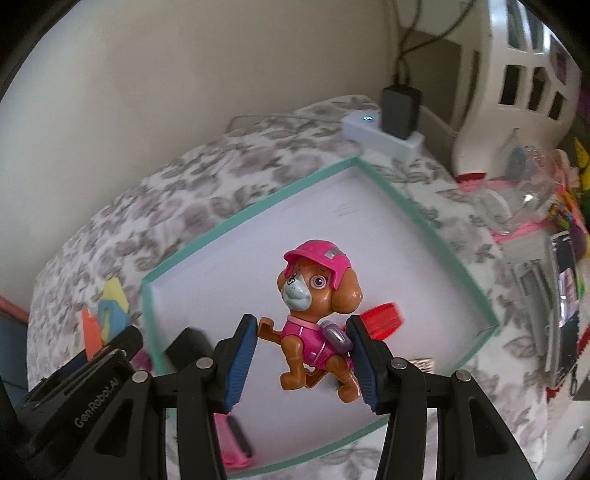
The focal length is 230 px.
Can you tell me which is farther away, the surface at (x=353, y=319) or the surface at (x=439, y=276)?
(a) the surface at (x=353, y=319)
(b) the surface at (x=439, y=276)
(b)

How far away does the surface at (x=268, y=433) sit from the point where this was shot?
(a) 6.2 inches
(b) 1.9 inches
(c) 3.4 inches
(d) 1.1 inches
(a)

Depth to the surface at (x=392, y=270), please.
(a) 7.9 inches
(b) 13.0 inches
(a)

Checking: how far is the surface at (x=392, y=270) from the surface at (x=368, y=352)?
(a) 5.3 inches
(b) 23.1 inches
(c) 11.0 inches
(a)

